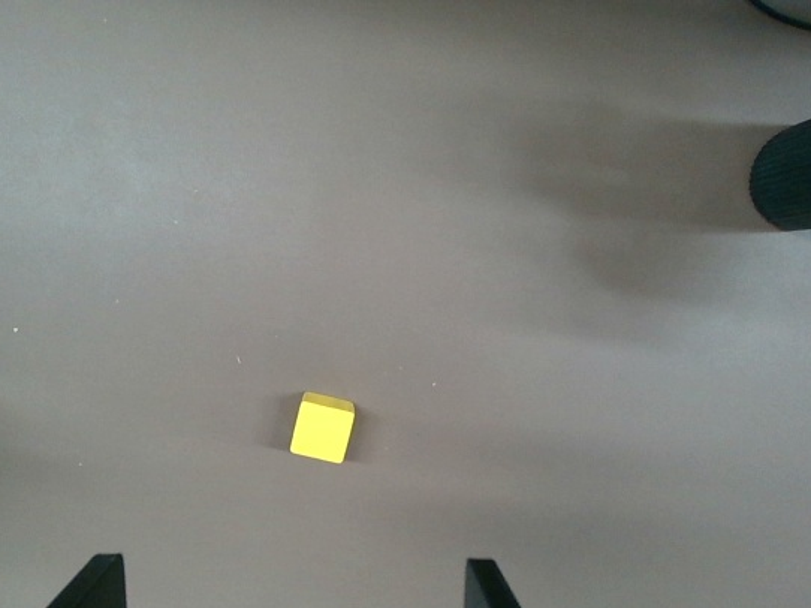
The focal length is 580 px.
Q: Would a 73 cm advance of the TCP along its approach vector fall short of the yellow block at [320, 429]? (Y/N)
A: N
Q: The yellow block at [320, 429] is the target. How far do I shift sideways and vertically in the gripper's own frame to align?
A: 0.2 cm to the left, 4.4 cm down
